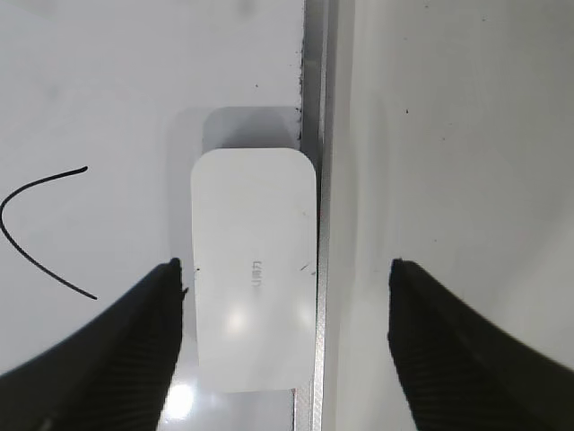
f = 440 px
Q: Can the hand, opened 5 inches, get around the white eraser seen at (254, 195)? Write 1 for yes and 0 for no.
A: 1
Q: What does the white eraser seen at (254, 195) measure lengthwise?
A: 5.3 inches
